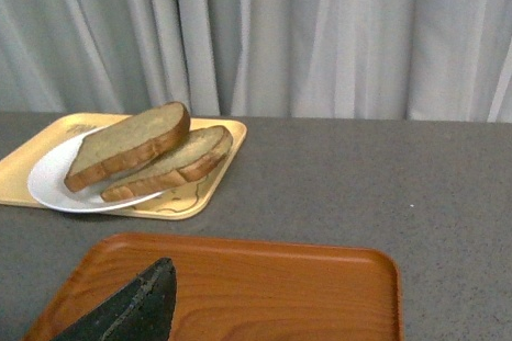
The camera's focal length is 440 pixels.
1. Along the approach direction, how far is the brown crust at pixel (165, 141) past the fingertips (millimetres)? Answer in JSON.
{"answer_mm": 358}
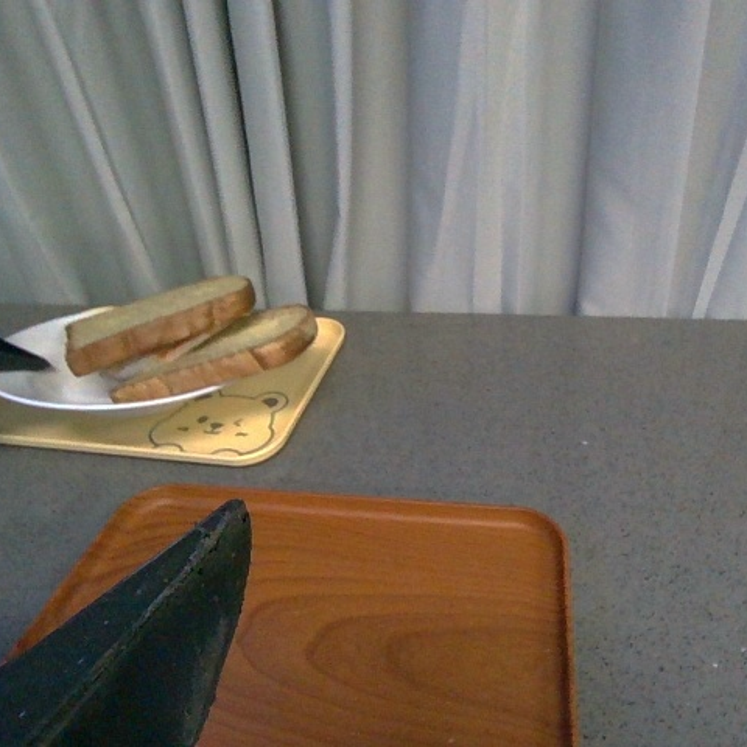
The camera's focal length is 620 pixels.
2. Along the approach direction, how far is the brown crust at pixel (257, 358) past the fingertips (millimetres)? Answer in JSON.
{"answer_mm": 332}
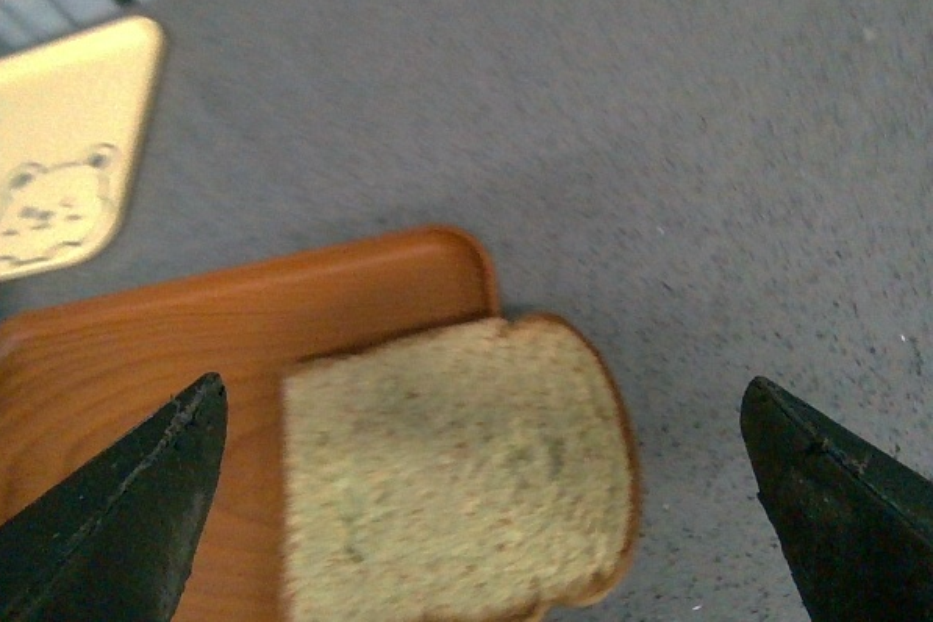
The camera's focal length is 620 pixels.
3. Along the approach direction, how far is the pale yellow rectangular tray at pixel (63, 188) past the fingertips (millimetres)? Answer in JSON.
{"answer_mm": 315}
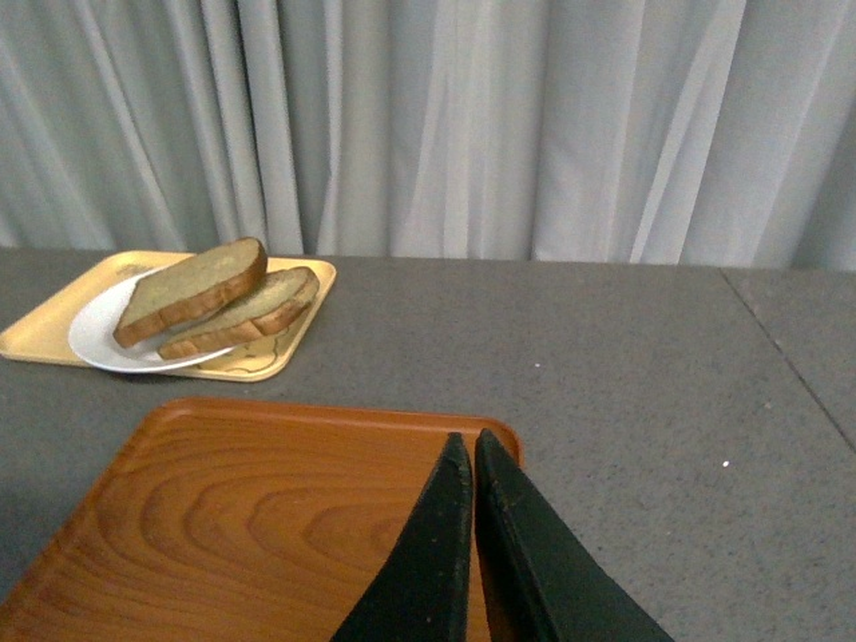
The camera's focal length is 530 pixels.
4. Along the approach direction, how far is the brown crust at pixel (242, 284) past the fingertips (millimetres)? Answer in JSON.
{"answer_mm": 362}
